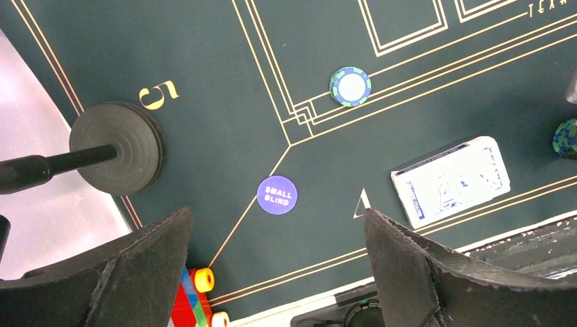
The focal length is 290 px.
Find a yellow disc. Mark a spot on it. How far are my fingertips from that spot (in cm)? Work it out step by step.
Where the fingertips would meet: at (277, 214), depth: about 14.8 cm
Yellow disc: at (203, 275), depth: about 35.4 cm
Ahead = object depth - fingertip depth = 35.4 - 14.8 = 20.6 cm
Right of the fingertips: about -10.2 cm
Down from the fingertips: about 10.9 cm
Total distance = sqrt(ahead^2 + right^2 + down^2) = sqrt(20.6^2 + (-10.2)^2 + 10.9^2) = 25.4 cm
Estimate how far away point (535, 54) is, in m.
0.306
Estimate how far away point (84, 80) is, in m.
0.332
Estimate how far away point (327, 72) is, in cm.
31.9
